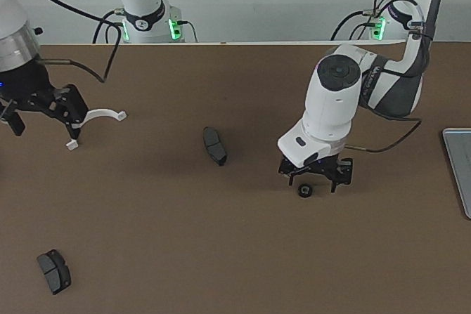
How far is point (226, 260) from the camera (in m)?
0.875
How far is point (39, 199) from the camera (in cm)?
94.4
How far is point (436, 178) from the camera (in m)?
0.992
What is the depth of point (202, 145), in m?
1.033
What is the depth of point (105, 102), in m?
1.105
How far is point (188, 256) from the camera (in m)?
0.879
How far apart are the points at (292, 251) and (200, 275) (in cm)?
18.8
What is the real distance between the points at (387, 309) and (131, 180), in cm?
60.6
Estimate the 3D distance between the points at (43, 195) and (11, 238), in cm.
10.3
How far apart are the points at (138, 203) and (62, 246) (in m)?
0.168
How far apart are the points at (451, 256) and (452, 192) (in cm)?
15.0
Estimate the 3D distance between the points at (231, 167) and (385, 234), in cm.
37.2
